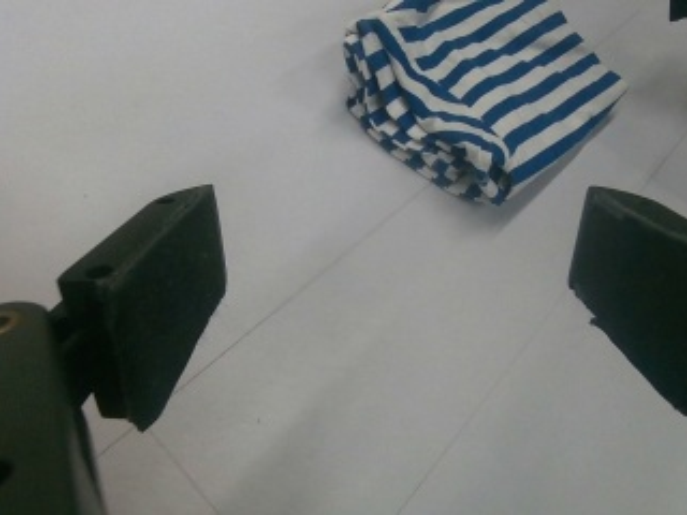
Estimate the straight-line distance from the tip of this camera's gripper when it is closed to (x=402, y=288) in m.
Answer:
0.12

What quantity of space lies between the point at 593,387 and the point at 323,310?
13.0 centimetres

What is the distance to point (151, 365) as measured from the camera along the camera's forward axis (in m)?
0.08

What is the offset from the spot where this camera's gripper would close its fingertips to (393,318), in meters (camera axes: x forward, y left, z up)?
(0.105, -0.013, -0.032)

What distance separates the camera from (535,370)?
210 mm

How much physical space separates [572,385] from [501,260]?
68mm

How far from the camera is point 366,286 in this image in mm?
219

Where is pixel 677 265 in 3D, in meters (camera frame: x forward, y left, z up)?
(0.073, -0.055, -0.001)

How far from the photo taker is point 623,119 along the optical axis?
0.31 meters

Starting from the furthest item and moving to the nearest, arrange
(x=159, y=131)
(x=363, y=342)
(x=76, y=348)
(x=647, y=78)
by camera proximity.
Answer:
(x=647, y=78) → (x=159, y=131) → (x=363, y=342) → (x=76, y=348)

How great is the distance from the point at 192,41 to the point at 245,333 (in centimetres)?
19.6

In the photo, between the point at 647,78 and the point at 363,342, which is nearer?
the point at 363,342

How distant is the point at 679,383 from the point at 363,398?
0.13 metres

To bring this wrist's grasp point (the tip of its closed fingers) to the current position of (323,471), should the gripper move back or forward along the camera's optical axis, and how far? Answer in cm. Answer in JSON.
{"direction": "forward", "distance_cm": 7.0}

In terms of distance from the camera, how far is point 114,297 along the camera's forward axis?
0.07 meters

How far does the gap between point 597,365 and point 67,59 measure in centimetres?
32.6

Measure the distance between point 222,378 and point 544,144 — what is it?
205 mm

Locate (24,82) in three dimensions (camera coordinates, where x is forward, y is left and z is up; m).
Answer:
(0.256, 0.170, 0.094)

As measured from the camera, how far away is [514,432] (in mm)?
194

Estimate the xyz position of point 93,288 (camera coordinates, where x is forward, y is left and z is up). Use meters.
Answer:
(0.069, 0.036, -0.005)

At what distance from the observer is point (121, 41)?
0.28 m

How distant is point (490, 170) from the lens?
0.23 meters

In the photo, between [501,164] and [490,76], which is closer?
[501,164]

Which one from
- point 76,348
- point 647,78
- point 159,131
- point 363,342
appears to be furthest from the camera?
point 647,78

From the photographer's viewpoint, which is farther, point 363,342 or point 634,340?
point 363,342

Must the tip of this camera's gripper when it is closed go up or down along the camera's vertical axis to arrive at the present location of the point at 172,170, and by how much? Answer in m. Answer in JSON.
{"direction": "up", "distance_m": 0.039}

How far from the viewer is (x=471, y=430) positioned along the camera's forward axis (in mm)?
192
